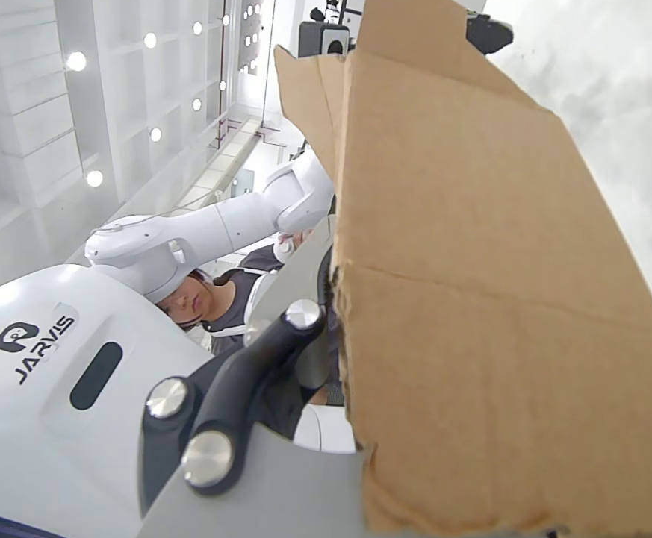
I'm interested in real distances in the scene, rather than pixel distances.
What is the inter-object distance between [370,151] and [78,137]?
6116 mm

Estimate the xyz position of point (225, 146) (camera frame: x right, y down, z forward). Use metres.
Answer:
(-2.013, -2.378, 6.800)

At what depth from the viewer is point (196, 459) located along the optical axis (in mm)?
62

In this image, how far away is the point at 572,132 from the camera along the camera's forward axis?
0.921 feet

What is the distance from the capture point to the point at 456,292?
70 millimetres

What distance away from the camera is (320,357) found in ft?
0.28

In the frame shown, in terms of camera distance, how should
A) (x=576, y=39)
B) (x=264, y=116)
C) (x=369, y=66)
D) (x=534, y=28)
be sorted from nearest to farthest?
(x=369, y=66) < (x=576, y=39) < (x=534, y=28) < (x=264, y=116)

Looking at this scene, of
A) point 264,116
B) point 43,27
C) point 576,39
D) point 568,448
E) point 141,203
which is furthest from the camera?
point 264,116

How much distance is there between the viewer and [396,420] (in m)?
0.06

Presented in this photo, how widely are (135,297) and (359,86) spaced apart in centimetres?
44.2

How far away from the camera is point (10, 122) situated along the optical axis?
3923 mm

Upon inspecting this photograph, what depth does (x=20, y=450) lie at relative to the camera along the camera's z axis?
310mm

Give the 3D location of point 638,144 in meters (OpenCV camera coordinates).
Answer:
(0.219, -0.085, 0.212)

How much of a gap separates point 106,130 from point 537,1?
5.76 meters

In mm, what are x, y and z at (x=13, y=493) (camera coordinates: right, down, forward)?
(-251, 181, 306)

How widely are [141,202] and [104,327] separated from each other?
620.8 centimetres

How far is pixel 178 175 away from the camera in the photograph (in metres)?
6.36

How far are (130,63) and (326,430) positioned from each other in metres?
6.13

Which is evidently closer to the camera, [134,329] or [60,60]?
[134,329]

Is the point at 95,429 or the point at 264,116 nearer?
the point at 95,429

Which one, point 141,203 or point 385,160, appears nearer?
point 385,160

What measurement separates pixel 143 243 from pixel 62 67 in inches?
214.75

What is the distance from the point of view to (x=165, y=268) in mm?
589
